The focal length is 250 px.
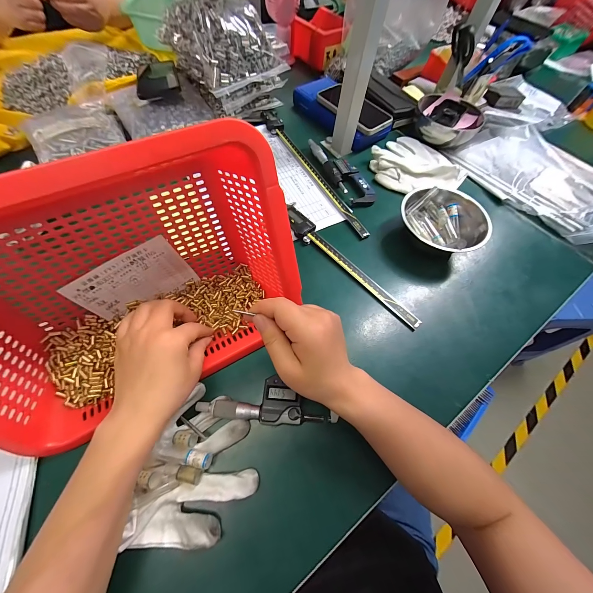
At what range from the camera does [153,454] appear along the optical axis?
0.254 m

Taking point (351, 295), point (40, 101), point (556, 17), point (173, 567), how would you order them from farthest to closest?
point (556, 17)
point (40, 101)
point (351, 295)
point (173, 567)

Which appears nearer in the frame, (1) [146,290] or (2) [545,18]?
(1) [146,290]

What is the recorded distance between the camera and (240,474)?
0.247 metres

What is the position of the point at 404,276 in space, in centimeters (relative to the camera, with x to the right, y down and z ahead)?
(16.4, -3.0, 38.1)

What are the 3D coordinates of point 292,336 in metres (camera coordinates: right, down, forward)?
(-0.003, 0.032, 0.199)

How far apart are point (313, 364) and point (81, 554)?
0.672 ft

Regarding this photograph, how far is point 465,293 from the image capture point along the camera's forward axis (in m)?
0.363

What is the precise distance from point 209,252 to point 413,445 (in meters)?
0.293

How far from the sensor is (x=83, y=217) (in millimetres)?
229

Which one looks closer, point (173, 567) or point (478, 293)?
point (173, 567)

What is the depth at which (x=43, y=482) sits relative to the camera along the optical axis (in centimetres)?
24.6

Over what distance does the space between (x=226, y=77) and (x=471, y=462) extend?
2.162 ft

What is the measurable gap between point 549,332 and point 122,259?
1363 millimetres

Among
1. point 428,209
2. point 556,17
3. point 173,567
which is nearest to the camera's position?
point 173,567

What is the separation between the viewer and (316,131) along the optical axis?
537 millimetres

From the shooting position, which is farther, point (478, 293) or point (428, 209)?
point (428, 209)

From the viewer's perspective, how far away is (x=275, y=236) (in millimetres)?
234

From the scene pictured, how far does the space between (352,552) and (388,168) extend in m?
0.591

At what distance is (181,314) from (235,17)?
0.538 meters

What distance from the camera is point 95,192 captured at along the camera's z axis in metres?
0.222

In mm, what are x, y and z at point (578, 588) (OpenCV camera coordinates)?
(194, 201, 172)

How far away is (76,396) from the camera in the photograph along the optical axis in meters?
0.267
